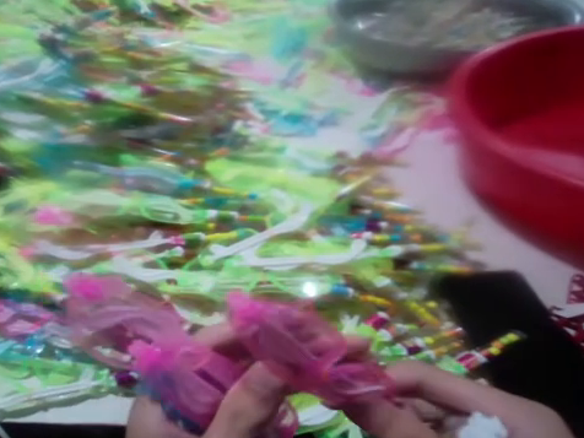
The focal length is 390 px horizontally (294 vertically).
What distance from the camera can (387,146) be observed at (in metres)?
0.558

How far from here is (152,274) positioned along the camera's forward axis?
29.7 centimetres

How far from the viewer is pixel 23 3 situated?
625 millimetres

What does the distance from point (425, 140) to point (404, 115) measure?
5.8 centimetres

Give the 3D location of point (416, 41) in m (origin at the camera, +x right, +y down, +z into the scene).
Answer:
(0.180, -0.359, 0.643)

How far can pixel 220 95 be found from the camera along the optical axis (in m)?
0.522

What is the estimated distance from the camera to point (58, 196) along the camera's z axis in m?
0.273

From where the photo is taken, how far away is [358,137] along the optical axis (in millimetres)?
557

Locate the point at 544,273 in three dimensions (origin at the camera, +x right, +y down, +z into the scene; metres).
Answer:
(0.231, 0.068, 0.450)

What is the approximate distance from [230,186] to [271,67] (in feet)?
1.504

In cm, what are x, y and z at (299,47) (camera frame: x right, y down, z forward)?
(1.0, -41.5, 71.6)

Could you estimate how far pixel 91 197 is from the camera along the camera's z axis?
28.3 cm

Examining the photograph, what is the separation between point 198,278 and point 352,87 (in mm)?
510

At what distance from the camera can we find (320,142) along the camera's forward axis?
54.2cm

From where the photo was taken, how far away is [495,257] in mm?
458
